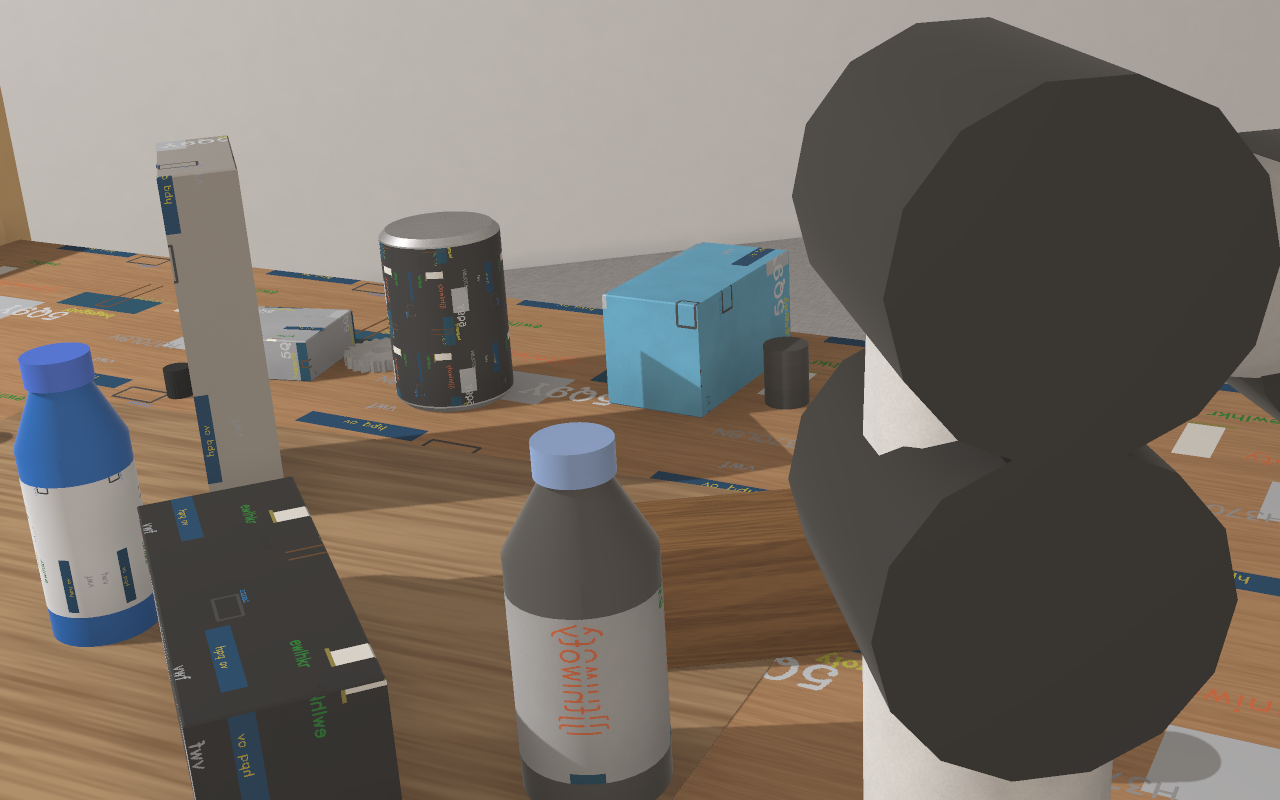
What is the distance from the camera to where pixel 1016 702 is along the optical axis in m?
0.371

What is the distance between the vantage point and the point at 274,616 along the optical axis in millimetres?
573

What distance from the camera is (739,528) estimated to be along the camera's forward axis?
0.657 m

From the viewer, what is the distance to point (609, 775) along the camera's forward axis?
560 millimetres

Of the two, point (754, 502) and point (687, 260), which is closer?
point (754, 502)

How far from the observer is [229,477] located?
0.817 meters

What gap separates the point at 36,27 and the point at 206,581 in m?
3.478

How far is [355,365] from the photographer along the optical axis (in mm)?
1039

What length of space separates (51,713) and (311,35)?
3384 millimetres

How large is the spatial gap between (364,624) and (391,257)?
290 millimetres

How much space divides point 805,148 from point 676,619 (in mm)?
291

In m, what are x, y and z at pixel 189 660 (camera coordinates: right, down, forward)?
(-0.158, 0.091, 0.546)

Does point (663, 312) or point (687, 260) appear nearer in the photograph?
point (663, 312)

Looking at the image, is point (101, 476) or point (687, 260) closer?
point (101, 476)

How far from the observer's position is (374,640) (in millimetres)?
698

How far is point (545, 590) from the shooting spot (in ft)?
1.756

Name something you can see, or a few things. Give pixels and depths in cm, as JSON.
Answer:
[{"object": "box", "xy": [266, 651], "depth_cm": 54.9}]

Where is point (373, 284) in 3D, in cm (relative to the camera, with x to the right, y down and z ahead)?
(-21.1, -9.1, 123.1)
